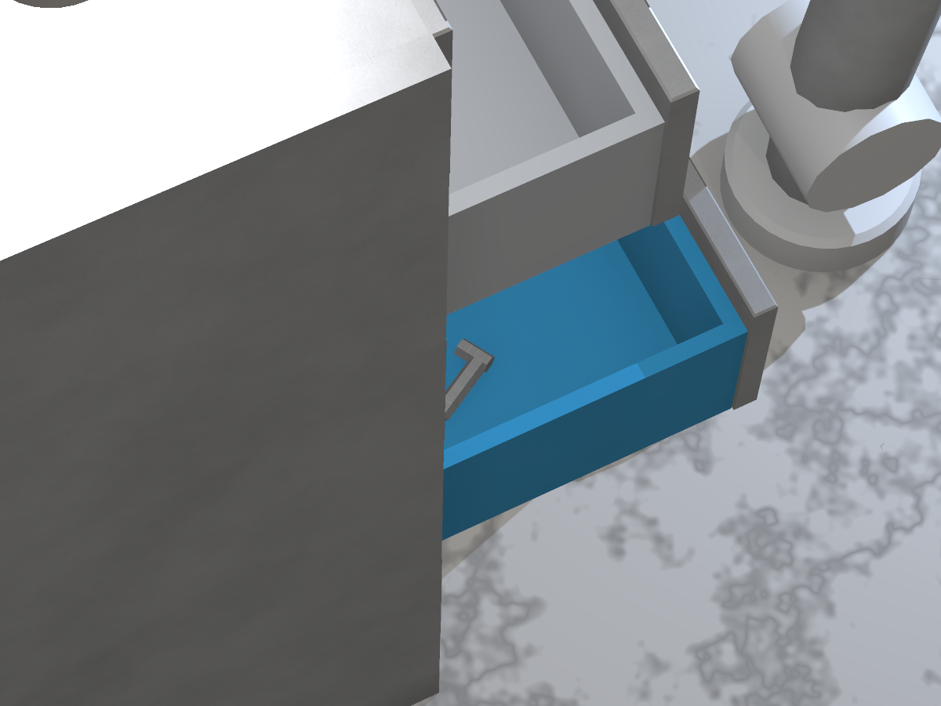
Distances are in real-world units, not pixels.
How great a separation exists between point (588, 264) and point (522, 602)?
0.599 feet

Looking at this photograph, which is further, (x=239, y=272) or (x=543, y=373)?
(x=543, y=373)

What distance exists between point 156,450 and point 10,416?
3.61 inches

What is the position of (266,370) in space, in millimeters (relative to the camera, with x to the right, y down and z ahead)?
(-73, 6, 1165)

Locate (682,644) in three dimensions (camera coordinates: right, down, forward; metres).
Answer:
(0.104, 0.143, 1.598)

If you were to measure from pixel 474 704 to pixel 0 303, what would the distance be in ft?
1.99

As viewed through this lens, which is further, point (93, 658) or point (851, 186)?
point (851, 186)

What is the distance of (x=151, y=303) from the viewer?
3.530 feet

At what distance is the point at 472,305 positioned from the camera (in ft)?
4.99

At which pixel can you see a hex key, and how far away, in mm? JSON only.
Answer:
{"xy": [466, 374], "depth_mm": 1499}

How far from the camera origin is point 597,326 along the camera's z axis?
1519 millimetres

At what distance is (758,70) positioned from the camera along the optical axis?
160.4cm

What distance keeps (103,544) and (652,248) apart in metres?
0.36

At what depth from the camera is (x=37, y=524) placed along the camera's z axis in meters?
1.19

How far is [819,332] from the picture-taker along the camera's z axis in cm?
167.0

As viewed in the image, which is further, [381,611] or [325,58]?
[381,611]

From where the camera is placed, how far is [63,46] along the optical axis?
103.4 cm

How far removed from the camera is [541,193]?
120.5 centimetres
